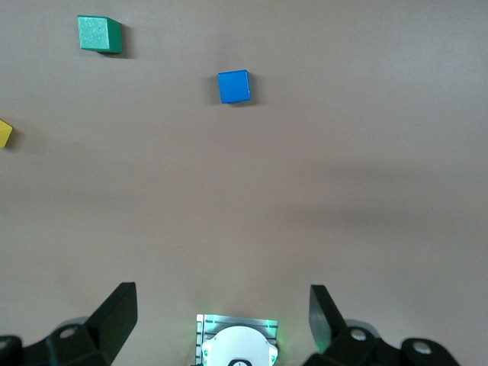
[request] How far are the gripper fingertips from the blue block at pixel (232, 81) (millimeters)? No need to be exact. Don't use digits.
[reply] four hundred one millimetres
